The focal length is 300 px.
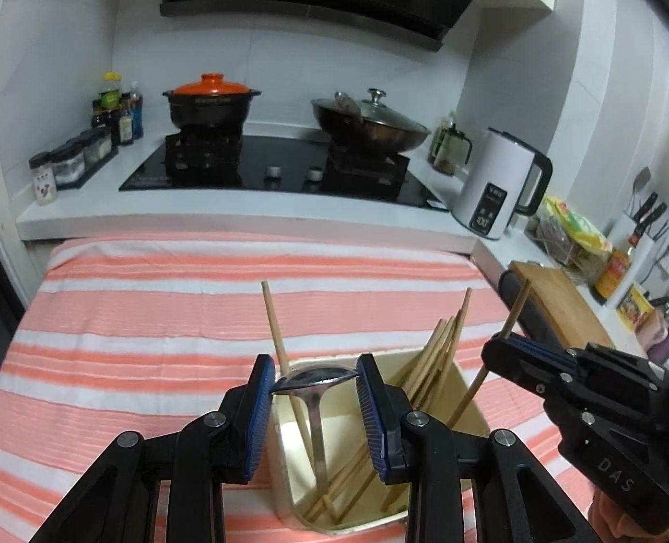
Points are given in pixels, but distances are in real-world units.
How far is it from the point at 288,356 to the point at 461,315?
21.1 centimetres

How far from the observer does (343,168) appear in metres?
0.755

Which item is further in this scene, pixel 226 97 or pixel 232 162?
pixel 232 162

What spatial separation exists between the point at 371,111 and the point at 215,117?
0.385m

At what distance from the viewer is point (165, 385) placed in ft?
0.907

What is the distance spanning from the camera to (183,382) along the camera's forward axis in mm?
287

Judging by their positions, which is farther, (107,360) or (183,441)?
(107,360)

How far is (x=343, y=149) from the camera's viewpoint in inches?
29.72

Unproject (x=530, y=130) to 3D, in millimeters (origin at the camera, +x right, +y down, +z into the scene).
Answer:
(588, -423, 666)

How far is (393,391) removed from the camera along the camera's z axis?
0.314 feet

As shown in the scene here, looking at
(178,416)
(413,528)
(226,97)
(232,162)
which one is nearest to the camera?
(413,528)

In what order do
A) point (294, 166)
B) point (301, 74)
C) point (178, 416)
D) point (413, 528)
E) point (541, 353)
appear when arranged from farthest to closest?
point (301, 74) → point (294, 166) → point (178, 416) → point (541, 353) → point (413, 528)

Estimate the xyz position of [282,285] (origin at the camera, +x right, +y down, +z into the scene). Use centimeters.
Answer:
(-7.9, 2.1, 44.6)

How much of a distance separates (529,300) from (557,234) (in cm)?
34.2

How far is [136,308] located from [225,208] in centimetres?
23.6

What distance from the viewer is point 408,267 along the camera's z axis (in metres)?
0.564

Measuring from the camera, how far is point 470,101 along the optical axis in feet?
3.006

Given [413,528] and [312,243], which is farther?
[312,243]

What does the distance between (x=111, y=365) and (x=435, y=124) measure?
124.8 centimetres

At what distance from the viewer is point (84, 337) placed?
0.282 metres

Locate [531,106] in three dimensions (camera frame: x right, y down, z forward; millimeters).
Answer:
(598, -500, 637)

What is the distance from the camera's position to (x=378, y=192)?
68.8 centimetres

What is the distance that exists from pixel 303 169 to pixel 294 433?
60.4cm
